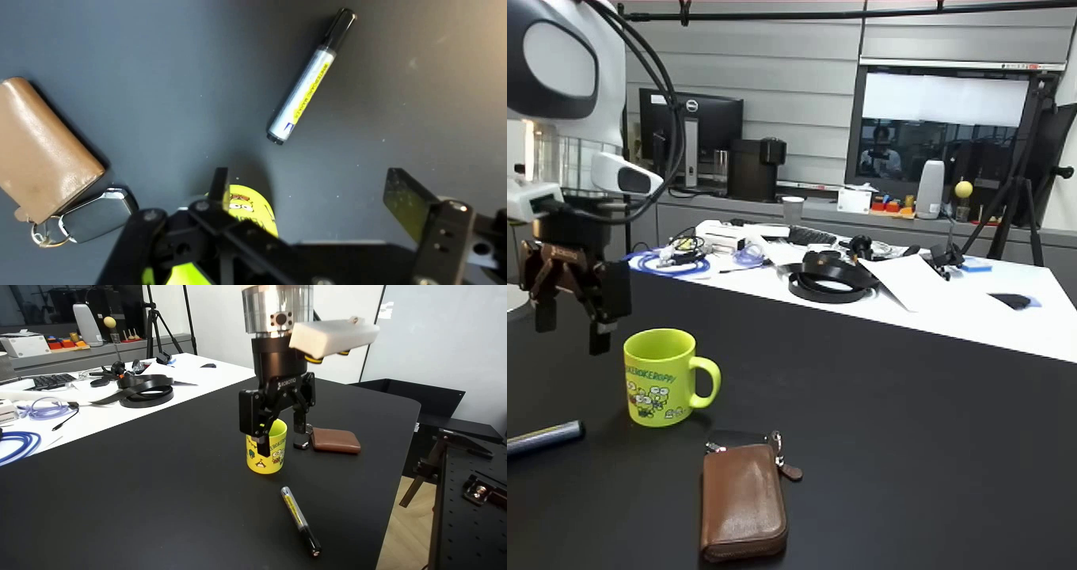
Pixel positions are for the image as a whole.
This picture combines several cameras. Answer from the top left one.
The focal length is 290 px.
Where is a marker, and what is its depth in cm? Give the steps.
Position in the image: (313, 75)
Opposite edges: (303, 71), (321, 81)
Span in the image = sqrt((321 - 303)**2 + (81 - 71)**2) = 21 px
Real span ~ 1.7 cm
Depth = focal length * real span / span in the image = 290 * 1.7 / 21 = 23.5 cm
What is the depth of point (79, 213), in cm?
27.6
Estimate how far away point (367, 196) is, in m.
0.292
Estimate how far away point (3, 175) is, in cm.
25.4
